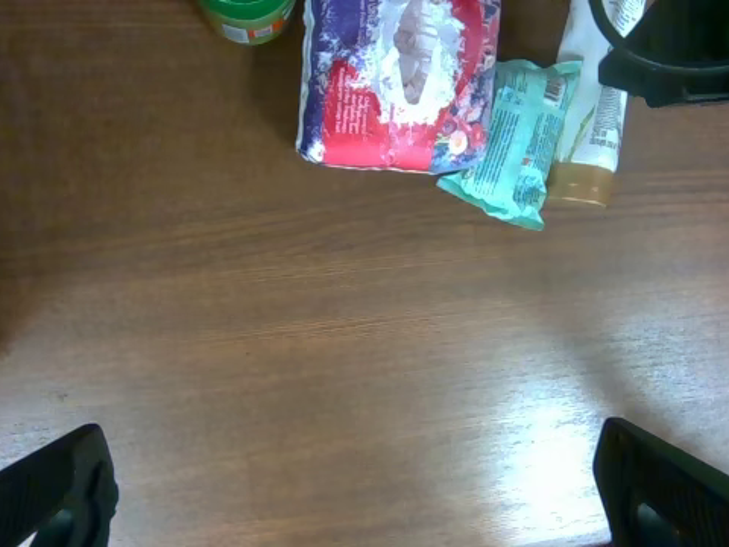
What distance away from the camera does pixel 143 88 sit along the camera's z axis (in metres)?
0.350

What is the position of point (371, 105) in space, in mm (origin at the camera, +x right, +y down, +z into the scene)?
(4, -105, 307)

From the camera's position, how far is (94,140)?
0.351m

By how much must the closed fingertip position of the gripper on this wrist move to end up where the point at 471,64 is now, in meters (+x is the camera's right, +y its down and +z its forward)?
(0.070, -0.166, 0.217)

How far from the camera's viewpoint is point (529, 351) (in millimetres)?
427

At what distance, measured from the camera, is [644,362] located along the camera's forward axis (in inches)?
17.52

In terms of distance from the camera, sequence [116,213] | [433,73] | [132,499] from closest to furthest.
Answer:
[433,73], [116,213], [132,499]

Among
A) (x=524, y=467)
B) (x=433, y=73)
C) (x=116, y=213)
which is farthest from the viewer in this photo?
(x=524, y=467)

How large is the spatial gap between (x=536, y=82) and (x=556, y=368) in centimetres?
23.8

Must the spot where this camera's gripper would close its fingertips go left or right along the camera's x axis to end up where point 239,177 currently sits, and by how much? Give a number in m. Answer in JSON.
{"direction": "left", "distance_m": 0.092}

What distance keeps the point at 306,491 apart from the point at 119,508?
0.153 meters

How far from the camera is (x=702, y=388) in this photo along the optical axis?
0.459m

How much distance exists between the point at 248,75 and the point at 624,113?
0.279 meters

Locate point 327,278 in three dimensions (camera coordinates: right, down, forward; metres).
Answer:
(-0.030, 0.004, 0.392)

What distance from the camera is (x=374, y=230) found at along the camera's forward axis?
39.0cm

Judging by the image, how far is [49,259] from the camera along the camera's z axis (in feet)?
1.179

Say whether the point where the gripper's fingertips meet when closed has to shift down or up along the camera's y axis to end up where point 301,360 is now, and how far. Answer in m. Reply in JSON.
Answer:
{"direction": "down", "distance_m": 0.037}

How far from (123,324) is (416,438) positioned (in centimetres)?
25.7

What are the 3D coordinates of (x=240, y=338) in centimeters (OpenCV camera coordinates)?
(-9.8, 5.1, 38.9)

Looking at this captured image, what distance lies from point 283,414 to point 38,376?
0.622 ft

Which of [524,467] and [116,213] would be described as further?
[524,467]

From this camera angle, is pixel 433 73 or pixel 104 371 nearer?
pixel 433 73

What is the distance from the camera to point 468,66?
1.023ft

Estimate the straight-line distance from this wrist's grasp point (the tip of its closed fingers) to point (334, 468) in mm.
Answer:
351

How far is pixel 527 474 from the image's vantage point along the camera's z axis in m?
0.448

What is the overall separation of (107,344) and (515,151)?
0.339 m

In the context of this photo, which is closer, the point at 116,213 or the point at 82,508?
the point at 82,508
